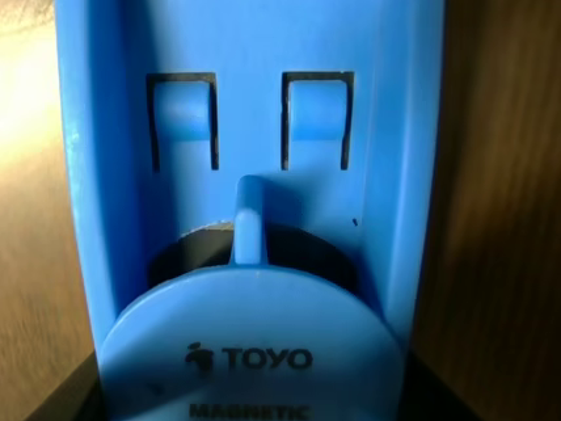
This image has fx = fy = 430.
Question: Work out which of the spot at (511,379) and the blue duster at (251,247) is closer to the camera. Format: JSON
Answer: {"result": "blue duster at (251,247)"}

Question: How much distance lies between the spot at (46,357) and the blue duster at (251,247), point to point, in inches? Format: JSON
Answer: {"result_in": 3}

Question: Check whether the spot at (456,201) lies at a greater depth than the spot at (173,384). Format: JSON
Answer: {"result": true}

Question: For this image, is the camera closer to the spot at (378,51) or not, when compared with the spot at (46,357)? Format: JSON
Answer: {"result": true}

